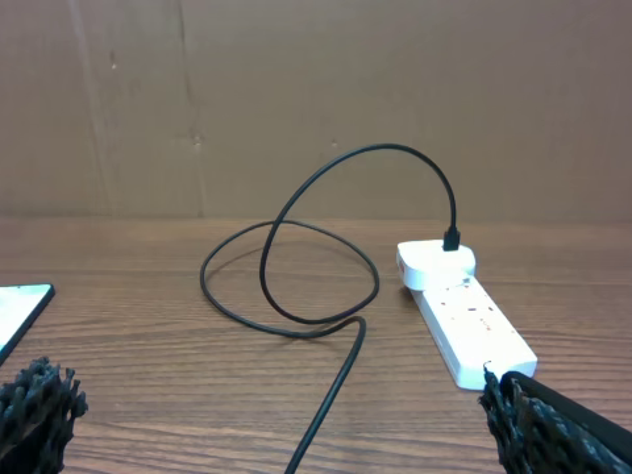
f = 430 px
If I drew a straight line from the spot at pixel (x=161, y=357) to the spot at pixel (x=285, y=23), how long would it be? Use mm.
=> Approximately 409 millimeters
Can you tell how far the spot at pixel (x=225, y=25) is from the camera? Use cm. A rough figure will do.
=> Approximately 52 centimeters
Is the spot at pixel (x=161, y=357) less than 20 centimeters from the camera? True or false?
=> False
